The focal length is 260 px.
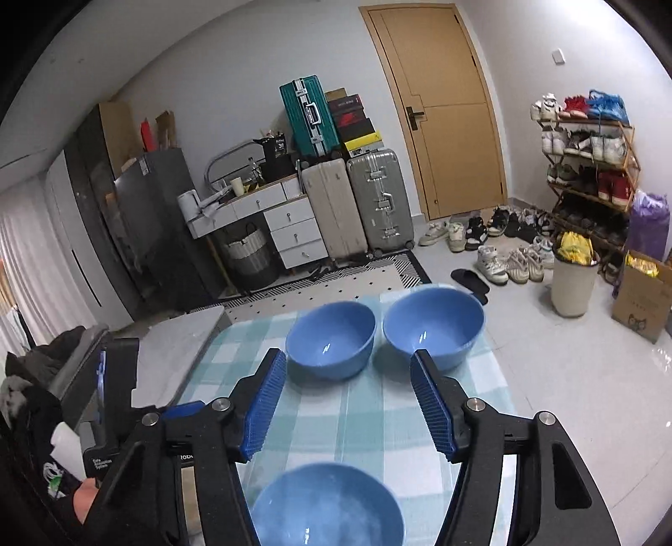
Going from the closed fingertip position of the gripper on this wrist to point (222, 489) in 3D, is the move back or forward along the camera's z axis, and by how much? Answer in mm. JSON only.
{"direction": "back", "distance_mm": 81}

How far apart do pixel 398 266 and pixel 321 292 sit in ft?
1.777

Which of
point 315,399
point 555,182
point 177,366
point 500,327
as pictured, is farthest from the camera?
point 555,182

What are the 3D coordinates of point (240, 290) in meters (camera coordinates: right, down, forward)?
(-0.933, -0.010, 2.096)

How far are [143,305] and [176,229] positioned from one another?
119.9 centimetres

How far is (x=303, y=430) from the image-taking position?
1.252 ft

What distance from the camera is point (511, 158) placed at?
1.847 m

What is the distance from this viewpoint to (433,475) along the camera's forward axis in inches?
10.34

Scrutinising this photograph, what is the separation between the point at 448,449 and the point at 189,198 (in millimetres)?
2171

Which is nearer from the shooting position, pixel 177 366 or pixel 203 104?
pixel 177 366

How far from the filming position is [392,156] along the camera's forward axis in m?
1.511

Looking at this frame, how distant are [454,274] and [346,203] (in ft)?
2.788

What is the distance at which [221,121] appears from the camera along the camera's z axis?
1700mm

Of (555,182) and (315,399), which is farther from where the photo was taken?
(555,182)

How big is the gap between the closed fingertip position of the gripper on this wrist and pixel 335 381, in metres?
0.356

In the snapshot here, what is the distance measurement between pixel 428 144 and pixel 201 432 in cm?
237.4

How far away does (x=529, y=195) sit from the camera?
1.774 m

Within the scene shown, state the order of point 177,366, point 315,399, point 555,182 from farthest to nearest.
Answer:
point 555,182 > point 177,366 > point 315,399

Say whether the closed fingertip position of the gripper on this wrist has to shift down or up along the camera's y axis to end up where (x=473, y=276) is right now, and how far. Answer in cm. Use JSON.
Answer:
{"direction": "up", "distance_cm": 11.4}

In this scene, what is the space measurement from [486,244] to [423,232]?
1.939 ft

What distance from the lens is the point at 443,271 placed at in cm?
148.4

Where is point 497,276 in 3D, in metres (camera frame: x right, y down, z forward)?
(0.797, -0.075, 1.208)

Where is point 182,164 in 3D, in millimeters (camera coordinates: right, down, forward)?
(-1504, -1158, 1783)

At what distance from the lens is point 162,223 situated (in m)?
1.639

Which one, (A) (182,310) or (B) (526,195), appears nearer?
(B) (526,195)

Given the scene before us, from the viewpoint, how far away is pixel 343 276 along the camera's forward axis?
1791 mm

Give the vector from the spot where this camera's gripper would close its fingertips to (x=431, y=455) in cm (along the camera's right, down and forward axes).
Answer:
(11.4, 18.9, 16.0)
